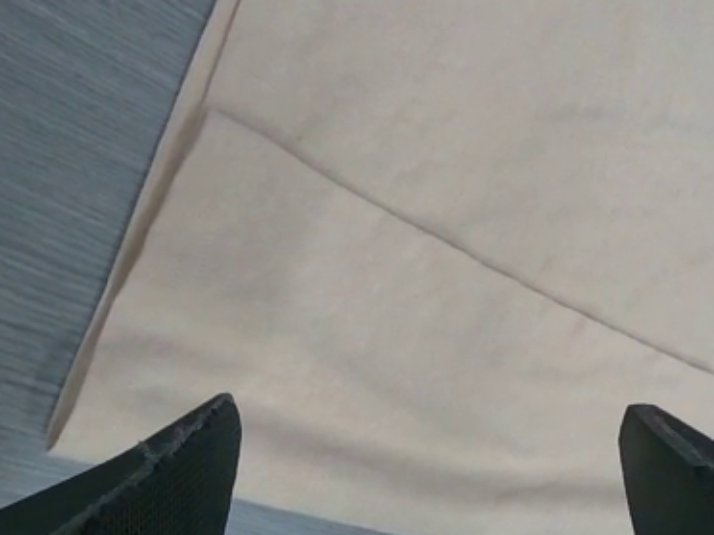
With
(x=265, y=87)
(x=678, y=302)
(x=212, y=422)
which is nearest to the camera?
(x=212, y=422)

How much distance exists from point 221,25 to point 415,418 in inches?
6.79

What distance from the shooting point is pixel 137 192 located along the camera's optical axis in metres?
0.273

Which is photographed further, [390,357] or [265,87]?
[390,357]

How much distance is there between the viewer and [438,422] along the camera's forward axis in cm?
32.7

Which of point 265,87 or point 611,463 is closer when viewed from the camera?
point 265,87

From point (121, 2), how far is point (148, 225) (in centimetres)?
7.4

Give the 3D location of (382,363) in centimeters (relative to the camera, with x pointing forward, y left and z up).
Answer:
(31.4, -1.1, -4.0)

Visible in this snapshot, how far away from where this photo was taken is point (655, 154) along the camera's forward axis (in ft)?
1.170

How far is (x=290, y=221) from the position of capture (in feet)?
0.962

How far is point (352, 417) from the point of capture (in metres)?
0.311

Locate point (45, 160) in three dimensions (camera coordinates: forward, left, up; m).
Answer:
(0.262, 0.101, 0.035)

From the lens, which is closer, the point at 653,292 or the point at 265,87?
the point at 265,87

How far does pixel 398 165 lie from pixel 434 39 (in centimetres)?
5.3

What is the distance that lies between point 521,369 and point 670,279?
0.099 metres

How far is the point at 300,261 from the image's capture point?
0.297 metres

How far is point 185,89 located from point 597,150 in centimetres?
18.4

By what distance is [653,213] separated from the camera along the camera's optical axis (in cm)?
36.0

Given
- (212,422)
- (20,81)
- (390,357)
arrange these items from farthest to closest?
(390,357), (20,81), (212,422)

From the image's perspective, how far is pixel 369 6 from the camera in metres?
0.296

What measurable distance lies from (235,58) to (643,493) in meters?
0.215

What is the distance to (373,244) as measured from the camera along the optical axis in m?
0.307

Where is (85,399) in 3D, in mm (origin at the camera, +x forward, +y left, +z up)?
(273, 94, -47)
